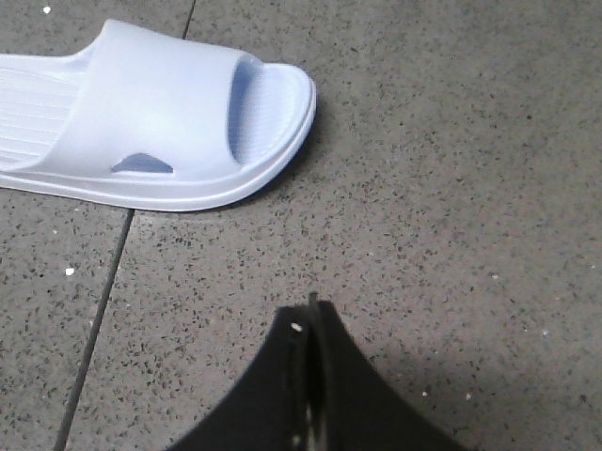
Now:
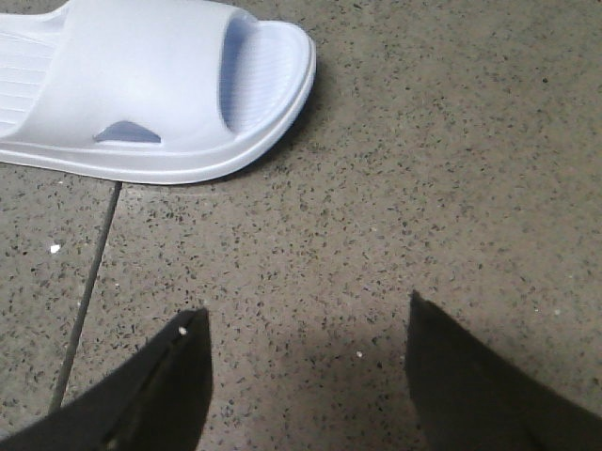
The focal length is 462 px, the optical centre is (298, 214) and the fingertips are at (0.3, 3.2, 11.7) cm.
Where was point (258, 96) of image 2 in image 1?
[263, 131]
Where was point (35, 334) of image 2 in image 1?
[49, 351]
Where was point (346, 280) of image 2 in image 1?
[345, 301]
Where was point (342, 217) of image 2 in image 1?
[341, 242]
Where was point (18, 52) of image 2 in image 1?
[42, 90]
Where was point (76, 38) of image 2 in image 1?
[99, 79]
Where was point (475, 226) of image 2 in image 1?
[466, 251]
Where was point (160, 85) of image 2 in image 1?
[173, 121]
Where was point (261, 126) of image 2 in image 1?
[265, 158]
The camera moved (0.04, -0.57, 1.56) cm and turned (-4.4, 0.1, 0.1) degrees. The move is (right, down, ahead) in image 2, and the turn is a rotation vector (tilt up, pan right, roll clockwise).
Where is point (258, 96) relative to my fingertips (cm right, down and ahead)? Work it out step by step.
Same point in image 1: (263, 131)
Lens distortion: small
With the camera's turn undone = (263, 131) rotated by (4.4, -0.1, -0.1) degrees = (261, 94)
Parallax in x = 261 − 258 = 3 px, too small to triangulate
Estimated depth ≈ 24.5 cm
Right of the camera = (x − centre x) × depth / focal length = (258 − 298) × 24.5 / 462 = -2.1 cm
Down from the camera = (y − centre y) × depth / focal length = (96 − 214) × 24.5 / 462 = -6.3 cm
From the fingertips = (right, down, depth) − fingertips = (-2.1, -6.3, 24.5) − (0.3, 3.2, 11.7) = (-2.4, -9.5, 12.8) cm
Would the fingertips close on that exact spot? no
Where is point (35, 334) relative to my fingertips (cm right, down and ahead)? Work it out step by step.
Same point in image 1: (49, 351)
Lens distortion: small
With the camera's turn undone = (49, 351) rotated by (4.4, -0.1, -0.1) degrees = (53, 314)
Parallax in y = 314 − 334 = -20 px
Pixels from centre = 314 − 214 = 100 px
Depth = (focal length × move down − pixels from centre × move ahead) / parallax = (462 × (-0.57) − 100 × 1.56) / (-20) = (-263.34 − 156) / (-20) = -419.34 / (-20) = 21.0 cm
Right of the camera ≈ -11.8 cm
Down from the camera ≈ 5.3 cm
From the fingertips = (right, down, depth) − fingertips = (-11.8, 5.3, 21.0) − (0.3, 3.2, 11.7) = (-12.1, 2.1, 9.3) cm
Would the fingertips close on that exact spot? no
